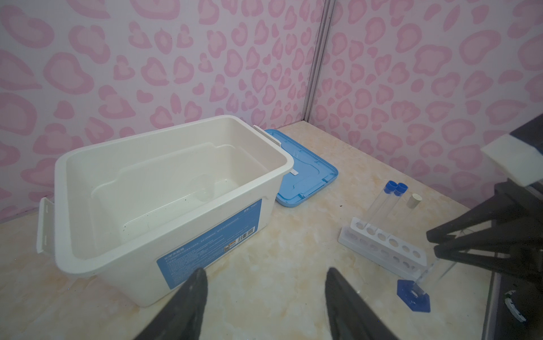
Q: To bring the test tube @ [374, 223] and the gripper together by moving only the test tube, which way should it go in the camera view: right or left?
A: left
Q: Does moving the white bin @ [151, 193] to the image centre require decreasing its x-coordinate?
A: no
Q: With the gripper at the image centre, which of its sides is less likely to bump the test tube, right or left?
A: left
